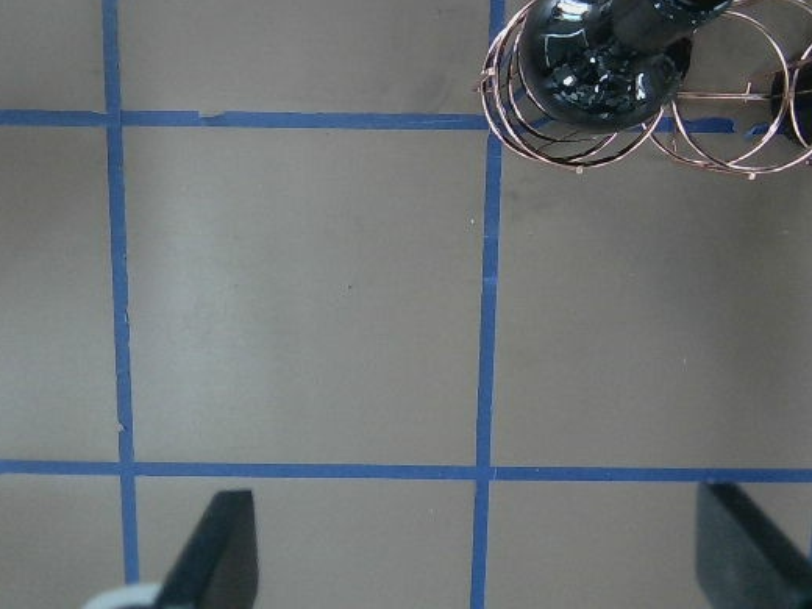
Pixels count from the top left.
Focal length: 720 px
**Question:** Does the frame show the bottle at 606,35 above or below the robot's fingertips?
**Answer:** In the frame, the bottle at 606,35 is above the robot's fingertips.

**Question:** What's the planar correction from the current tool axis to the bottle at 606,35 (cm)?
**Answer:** It's 5.8 centimeters to the right and 12.2 centimeters up.

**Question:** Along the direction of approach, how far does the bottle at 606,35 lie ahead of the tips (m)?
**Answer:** The bottle at 606,35 is 0.121 meters ahead.

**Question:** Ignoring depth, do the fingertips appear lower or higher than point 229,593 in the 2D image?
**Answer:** In the 2D image, the fingertips appear higher than point 229,593.

